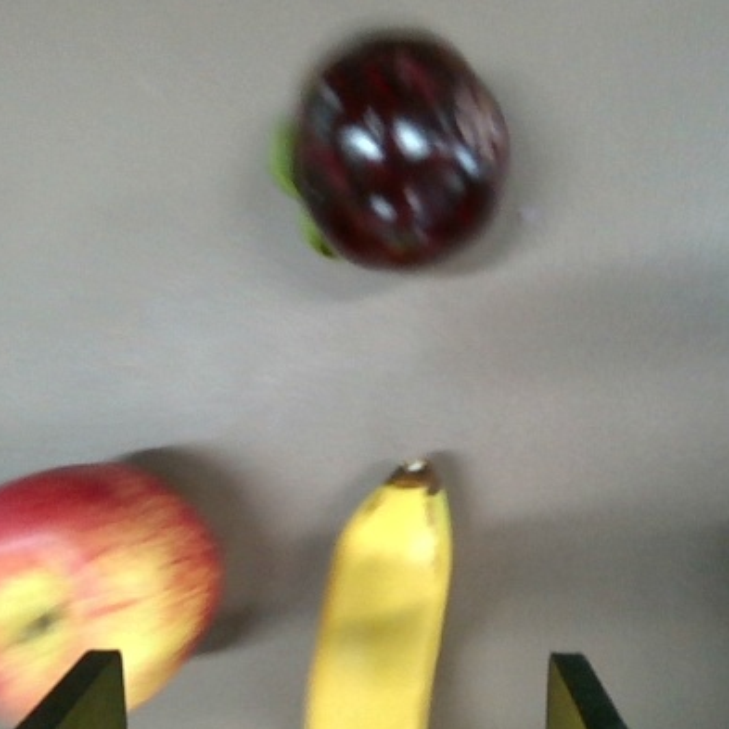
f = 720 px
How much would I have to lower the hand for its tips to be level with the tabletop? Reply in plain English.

The tips are 7.6 centimeters up.

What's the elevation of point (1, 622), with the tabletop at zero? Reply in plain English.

It's 6.4 centimeters up.

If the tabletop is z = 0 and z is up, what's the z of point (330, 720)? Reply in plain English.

Its height is 4.0 centimeters.

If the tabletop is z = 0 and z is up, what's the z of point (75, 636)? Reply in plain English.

Its height is 6.5 centimeters.

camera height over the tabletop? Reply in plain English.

The camera is at 23.0 centimeters.

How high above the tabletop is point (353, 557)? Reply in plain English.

Its height is 3.3 centimeters.

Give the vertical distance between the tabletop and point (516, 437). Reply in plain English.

It's 0.0 centimeters up.

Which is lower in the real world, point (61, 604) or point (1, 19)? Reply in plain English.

Point (1, 19) is lower.

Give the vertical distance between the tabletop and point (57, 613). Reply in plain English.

Its height is 6.5 centimeters.

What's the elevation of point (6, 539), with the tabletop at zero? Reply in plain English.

It's 6.3 centimeters up.

